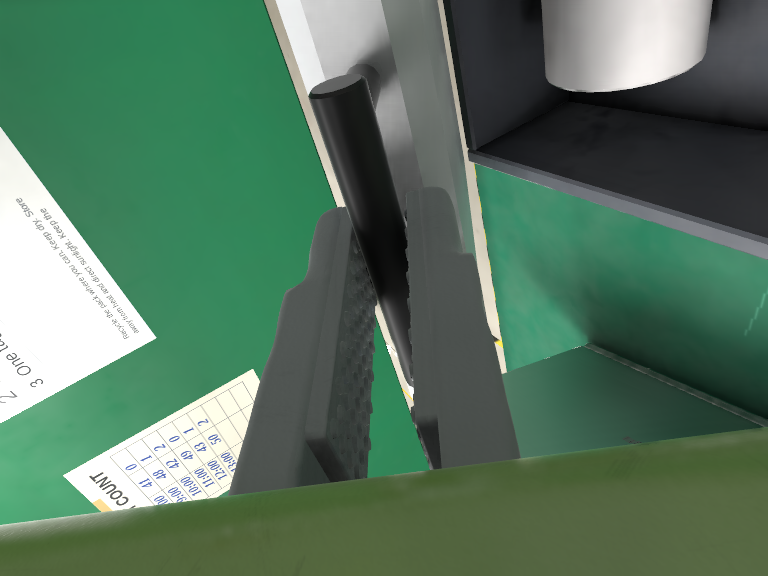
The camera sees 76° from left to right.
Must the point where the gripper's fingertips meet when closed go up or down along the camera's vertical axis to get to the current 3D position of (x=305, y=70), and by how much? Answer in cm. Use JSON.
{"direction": "up", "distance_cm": 3.2}

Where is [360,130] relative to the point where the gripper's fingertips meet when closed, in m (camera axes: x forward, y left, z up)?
(-0.048, 0.007, 0.006)

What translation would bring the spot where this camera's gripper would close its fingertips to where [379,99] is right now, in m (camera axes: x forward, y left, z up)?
(-0.020, 0.003, 0.023)

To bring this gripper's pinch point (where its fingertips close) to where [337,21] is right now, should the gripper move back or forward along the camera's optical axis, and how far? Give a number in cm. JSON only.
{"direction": "back", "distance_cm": 3.0}

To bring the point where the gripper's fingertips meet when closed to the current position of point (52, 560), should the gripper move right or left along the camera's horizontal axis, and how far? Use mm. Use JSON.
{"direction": "left", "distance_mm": 37}

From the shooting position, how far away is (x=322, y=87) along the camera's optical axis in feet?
0.32

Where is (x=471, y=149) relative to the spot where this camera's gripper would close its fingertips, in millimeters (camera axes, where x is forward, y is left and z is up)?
(252, -69, 87)

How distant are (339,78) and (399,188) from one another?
46 mm

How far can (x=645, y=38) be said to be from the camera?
259 mm

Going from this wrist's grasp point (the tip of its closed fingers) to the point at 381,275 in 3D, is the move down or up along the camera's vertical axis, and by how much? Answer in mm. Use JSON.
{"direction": "down", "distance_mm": 22}

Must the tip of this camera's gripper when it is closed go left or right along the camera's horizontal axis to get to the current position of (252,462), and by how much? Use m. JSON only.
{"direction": "left", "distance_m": 0.021}

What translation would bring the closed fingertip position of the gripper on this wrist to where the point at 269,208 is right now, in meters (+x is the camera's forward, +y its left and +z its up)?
(0.346, 0.117, 0.055)

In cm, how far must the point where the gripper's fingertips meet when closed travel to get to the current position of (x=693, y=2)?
22.8

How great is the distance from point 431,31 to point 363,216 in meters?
0.09

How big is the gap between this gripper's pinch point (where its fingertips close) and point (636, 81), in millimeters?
210

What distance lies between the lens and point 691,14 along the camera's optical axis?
0.26m

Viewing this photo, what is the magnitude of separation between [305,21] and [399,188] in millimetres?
48

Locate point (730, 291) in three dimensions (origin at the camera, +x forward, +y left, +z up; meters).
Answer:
(0.410, -0.291, -0.003)

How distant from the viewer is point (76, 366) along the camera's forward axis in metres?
0.46

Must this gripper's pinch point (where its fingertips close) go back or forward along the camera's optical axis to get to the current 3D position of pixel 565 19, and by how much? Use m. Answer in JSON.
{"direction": "forward", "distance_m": 0.130}
